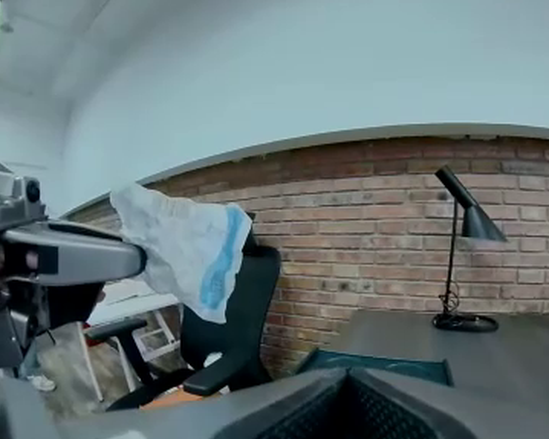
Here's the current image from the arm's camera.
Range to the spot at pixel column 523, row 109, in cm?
That's 45.8 cm.

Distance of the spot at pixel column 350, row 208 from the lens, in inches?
Close to 35.5 in.

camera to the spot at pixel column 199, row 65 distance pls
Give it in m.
Its depth is about 1.315 m.

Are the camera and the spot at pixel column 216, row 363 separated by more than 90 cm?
nope

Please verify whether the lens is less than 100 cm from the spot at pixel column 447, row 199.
yep

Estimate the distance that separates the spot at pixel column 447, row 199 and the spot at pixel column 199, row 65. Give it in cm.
Around 150.8 cm.

